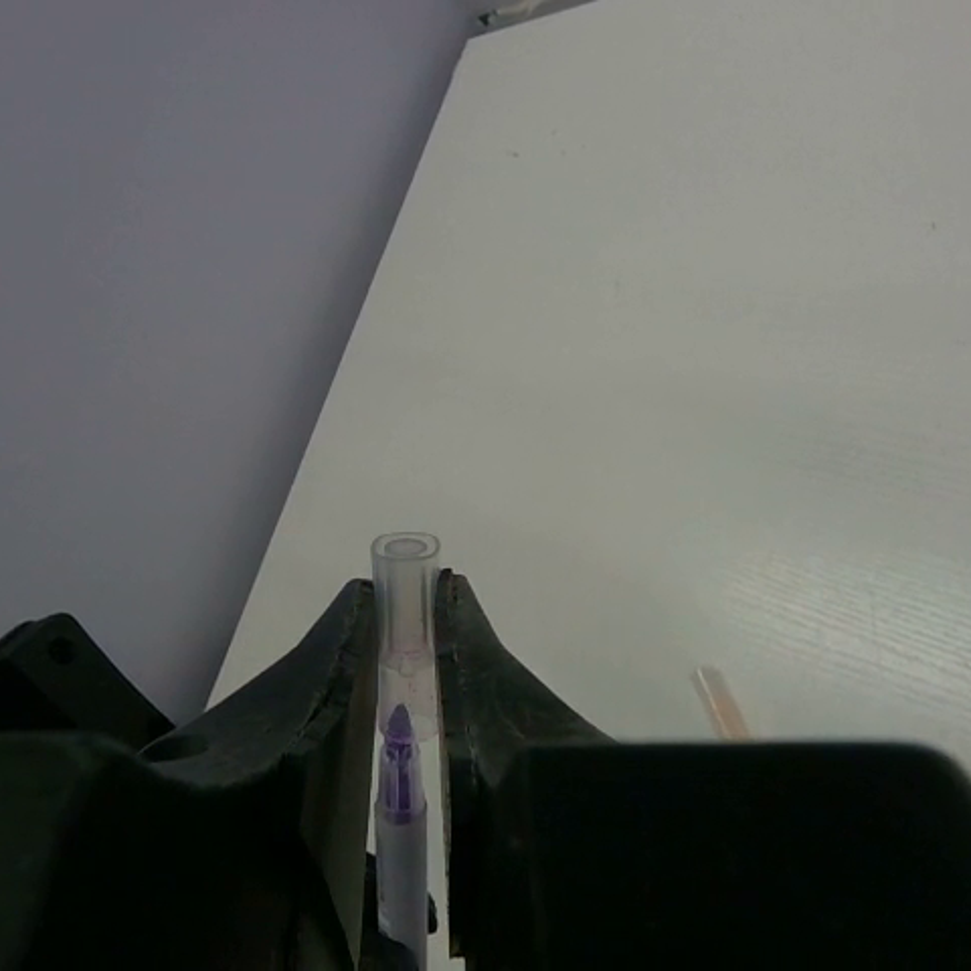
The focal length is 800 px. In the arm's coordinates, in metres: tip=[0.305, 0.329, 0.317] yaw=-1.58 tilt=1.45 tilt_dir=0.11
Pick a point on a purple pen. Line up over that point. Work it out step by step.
Purple pen: at (401, 798)
Going straight down, the gripper lands at: (906, 784)
Error right in the image ≈ -0.021 m
Error up in the image ≈ -0.031 m
Image right, in the arm's axes = (cos(yaw), sin(yaw)) = (cos(-1.58), sin(-1.58)) = (-0.009, -1.000)
Image up, in the arm's axes = (-sin(yaw), cos(yaw)) = (1.000, -0.009)
Move = error right · image right + error up · image up = -0.021 · (-0.009, -1.000) + (-0.031) · (1.000, -0.009) = (-0.031, 0.021) m
New position = tip + move = (0.305, 0.329) + (-0.031, 0.021) = (0.274, 0.350) m
Distance to move = √((-0.031)² + 0.021²) = 0.037 m
Lined up before the move (within 0.02 m)? 0.037 ≥ 0.02, so no
